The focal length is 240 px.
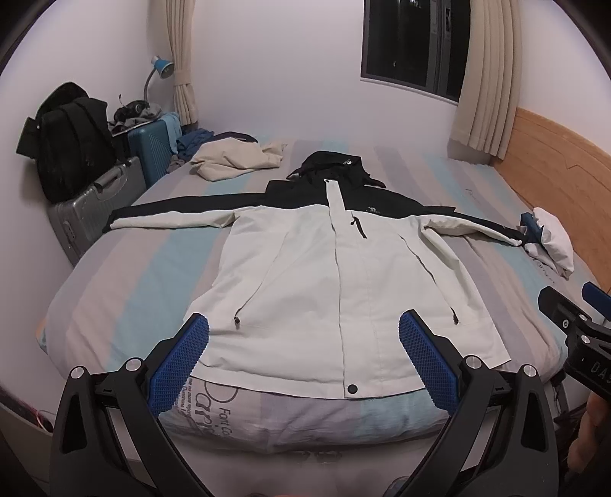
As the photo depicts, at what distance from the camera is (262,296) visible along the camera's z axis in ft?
1.27

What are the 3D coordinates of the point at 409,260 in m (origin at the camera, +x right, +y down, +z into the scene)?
(0.243, 0.021, 0.502)

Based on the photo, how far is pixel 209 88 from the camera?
1.03 meters

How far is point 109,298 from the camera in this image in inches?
14.11

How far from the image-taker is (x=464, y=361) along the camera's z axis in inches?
2.51

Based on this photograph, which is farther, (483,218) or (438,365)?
(483,218)

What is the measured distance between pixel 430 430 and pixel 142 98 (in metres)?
1.80

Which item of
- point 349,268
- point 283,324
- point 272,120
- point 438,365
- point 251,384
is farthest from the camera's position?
point 272,120

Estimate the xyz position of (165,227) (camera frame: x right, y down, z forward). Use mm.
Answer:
(-388, -66, 575)

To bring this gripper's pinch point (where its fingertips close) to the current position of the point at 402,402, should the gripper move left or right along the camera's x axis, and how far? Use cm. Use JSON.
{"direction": "right", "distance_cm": 14.9}

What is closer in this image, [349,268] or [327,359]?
[327,359]

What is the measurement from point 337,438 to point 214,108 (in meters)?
1.52

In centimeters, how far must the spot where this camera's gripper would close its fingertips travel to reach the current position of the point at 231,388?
24.1

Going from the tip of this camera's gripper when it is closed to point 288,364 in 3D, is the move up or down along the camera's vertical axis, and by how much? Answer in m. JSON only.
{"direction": "down", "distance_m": 0.129}

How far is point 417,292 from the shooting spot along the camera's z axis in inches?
16.93

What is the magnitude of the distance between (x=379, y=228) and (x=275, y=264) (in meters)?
0.32

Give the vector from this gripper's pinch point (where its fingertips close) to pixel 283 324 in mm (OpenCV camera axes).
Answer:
(-32, 82, 228)

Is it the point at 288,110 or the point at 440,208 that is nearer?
the point at 440,208

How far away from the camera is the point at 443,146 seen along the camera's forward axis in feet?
4.01

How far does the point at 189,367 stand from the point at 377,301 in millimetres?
374

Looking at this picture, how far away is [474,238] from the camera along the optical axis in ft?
2.03

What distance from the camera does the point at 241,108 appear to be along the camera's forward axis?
1136mm

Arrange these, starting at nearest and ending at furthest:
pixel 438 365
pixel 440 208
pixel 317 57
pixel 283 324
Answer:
pixel 438 365
pixel 283 324
pixel 440 208
pixel 317 57

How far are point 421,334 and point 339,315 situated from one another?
30.4cm

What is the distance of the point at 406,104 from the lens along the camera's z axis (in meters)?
1.09

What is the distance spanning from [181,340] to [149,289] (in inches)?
16.34

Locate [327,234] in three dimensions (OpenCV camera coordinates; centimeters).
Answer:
(5.7, -3.8, 56.1)
